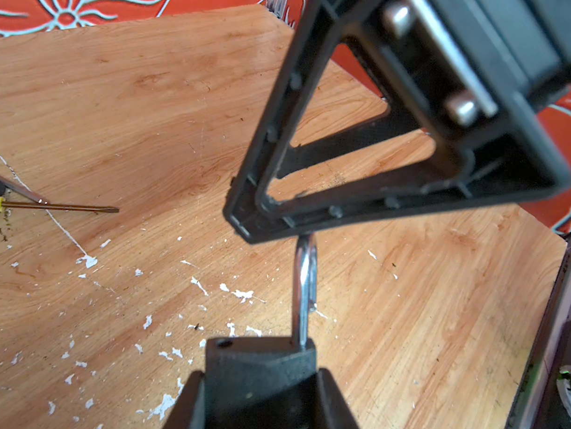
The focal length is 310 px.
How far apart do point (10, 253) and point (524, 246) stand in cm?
61.3

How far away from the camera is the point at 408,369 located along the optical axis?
31.6 cm

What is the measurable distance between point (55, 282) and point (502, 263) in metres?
0.513

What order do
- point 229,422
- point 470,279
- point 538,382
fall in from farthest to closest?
1. point 470,279
2. point 538,382
3. point 229,422

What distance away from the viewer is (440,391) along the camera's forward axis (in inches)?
12.33

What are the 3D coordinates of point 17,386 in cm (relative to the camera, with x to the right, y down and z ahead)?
(-19.2, 11.5, 21.0)

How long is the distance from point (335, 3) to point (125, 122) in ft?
1.277

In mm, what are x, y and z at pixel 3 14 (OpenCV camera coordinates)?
(-401, -265, 404)

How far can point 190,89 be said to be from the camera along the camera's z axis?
0.455 m

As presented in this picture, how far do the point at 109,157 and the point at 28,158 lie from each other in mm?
78

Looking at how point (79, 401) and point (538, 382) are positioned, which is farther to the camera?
point (538, 382)

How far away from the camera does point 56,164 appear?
316 mm

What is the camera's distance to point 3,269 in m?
0.246

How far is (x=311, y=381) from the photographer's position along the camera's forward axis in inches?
3.56

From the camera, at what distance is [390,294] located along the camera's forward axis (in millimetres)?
359

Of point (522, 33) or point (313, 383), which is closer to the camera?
point (522, 33)

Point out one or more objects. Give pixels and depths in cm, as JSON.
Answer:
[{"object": "black padlock", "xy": [257, 415], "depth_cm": 8.6}, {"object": "shackle", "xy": [303, 286], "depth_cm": 9.8}, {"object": "wooden table", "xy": [141, 81], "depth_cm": 43.3}]

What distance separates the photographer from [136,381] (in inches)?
9.31
